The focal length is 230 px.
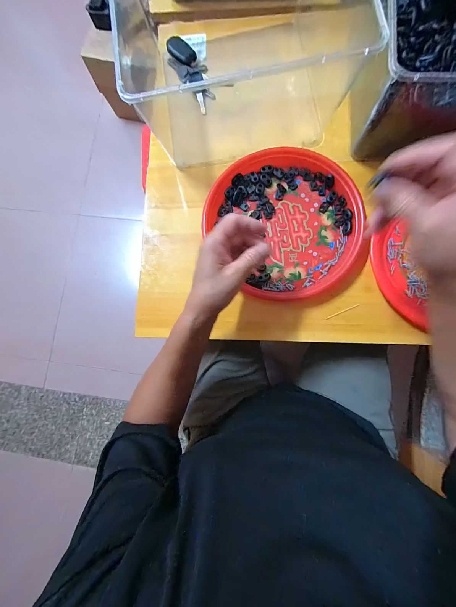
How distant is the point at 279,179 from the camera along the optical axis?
1.245ft

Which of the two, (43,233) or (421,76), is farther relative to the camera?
(43,233)

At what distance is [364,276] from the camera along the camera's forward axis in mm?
354

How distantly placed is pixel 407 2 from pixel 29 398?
137.5cm

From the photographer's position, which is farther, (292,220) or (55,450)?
(55,450)

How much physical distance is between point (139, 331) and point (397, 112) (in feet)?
1.500

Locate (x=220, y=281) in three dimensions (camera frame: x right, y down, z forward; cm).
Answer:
(-0.8, -2.3, 24.3)

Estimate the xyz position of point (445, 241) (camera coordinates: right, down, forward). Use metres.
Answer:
(0.175, -0.050, 0.187)

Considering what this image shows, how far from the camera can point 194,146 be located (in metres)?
0.384

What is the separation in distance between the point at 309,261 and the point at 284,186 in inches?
5.14

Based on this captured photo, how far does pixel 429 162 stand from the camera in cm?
17.7

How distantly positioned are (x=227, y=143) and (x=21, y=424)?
3.909ft

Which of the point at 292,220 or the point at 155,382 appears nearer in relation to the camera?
the point at 155,382

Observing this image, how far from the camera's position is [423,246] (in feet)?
0.651

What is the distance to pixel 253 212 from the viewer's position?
0.375 meters

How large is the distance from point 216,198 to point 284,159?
12.7 cm

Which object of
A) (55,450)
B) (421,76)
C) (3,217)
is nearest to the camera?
(421,76)

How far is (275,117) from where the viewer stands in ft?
1.258

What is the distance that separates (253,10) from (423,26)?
0.966 ft

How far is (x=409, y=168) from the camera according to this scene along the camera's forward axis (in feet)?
0.611

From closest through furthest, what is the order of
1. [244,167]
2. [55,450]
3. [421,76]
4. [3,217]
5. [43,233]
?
[421,76] → [244,167] → [55,450] → [3,217] → [43,233]

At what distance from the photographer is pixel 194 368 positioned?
0.311m

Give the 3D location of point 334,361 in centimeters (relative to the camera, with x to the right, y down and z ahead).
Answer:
(20.1, 11.0, 43.9)
